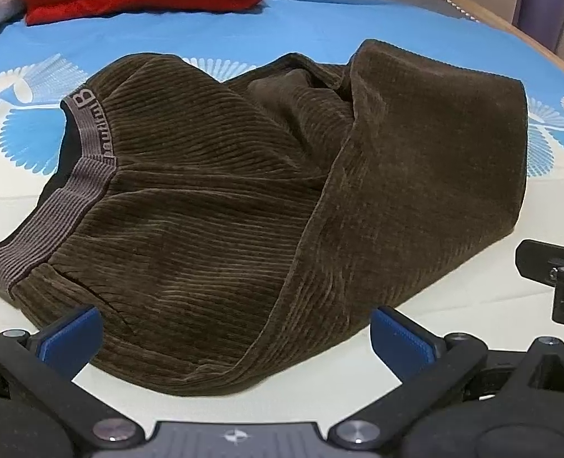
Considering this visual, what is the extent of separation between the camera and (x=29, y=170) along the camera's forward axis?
0.412 meters

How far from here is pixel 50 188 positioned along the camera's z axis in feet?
1.100

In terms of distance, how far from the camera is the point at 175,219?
1.010 ft

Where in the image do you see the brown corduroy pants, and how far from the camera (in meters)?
[266, 205], 0.328 meters

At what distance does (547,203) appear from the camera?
0.504m

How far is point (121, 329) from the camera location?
0.262m

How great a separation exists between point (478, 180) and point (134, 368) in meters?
0.376

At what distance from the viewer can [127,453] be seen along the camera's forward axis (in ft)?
0.176

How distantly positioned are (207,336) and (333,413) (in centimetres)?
10.2

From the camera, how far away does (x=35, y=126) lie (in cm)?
47.4

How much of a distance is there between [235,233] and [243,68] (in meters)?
0.452

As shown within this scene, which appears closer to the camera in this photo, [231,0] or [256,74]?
[256,74]

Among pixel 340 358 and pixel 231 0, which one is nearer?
pixel 340 358

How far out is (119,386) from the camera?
0.261 meters

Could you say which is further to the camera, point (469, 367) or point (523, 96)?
point (523, 96)

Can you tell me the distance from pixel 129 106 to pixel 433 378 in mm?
405

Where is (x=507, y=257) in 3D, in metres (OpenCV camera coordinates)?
(0.238, 0.032, 0.388)

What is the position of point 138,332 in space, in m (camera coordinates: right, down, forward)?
(-0.095, 0.070, 0.260)
